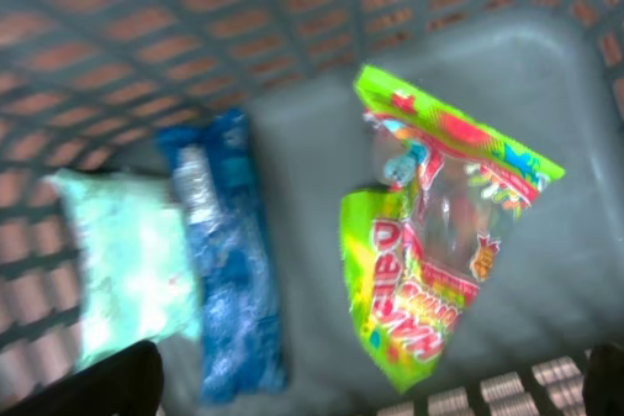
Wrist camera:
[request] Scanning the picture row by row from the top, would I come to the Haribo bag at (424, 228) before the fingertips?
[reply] yes
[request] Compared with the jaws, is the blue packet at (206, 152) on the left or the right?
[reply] left
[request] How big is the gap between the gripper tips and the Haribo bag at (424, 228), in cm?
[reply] 15.1
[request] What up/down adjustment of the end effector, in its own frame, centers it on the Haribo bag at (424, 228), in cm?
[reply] 3.6 down
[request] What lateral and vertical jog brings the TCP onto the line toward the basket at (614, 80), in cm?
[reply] 15.0 right; 4.4 up
